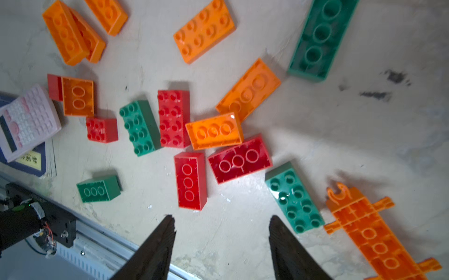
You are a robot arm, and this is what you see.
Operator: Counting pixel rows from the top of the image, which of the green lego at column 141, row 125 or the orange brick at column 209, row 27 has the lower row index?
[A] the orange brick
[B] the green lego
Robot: A
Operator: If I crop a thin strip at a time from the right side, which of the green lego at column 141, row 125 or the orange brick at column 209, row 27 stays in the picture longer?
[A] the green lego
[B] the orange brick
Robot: A
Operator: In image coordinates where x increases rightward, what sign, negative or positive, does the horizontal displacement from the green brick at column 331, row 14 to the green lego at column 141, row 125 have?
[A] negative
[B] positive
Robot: A
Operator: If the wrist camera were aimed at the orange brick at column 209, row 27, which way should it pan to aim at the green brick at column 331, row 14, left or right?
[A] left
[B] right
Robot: B
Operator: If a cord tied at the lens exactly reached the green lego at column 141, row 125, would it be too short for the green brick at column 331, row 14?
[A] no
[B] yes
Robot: A
